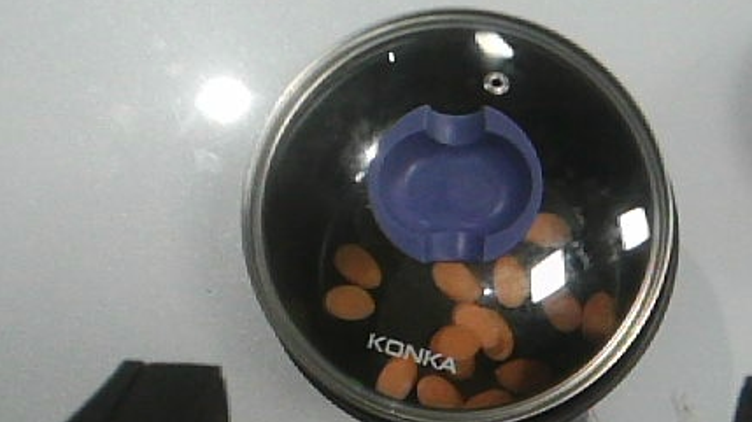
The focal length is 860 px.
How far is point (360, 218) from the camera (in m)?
0.35
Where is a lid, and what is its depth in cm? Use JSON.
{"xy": [460, 212], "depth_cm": 30.5}
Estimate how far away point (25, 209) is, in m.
0.45
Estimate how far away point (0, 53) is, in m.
0.47
